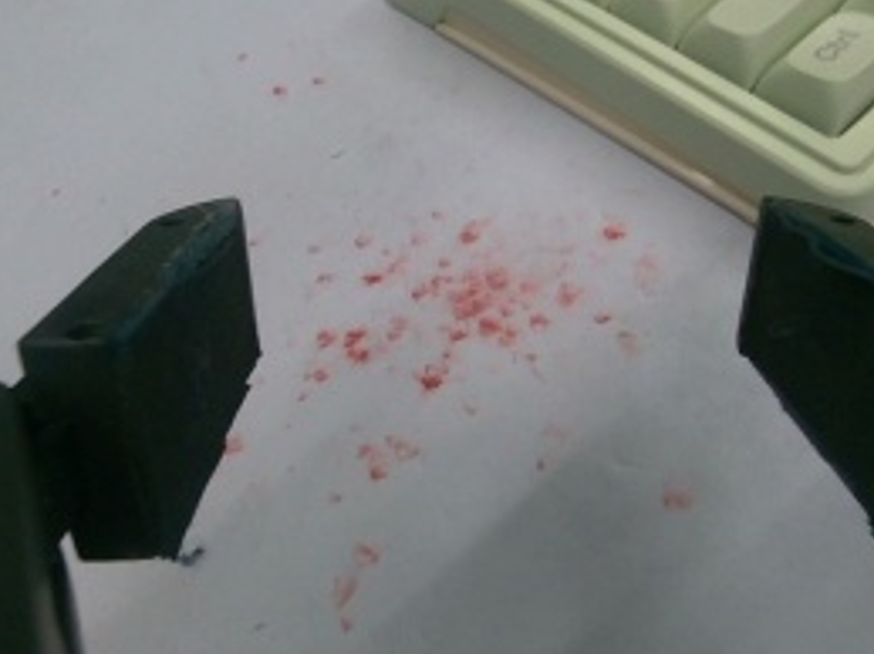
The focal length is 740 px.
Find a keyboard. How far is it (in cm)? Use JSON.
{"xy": [787, 32], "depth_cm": 13.9}
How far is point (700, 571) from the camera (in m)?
0.121
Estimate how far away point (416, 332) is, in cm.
15.8
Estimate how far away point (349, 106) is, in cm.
20.1
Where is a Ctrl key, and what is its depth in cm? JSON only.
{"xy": [848, 62], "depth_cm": 13.1}
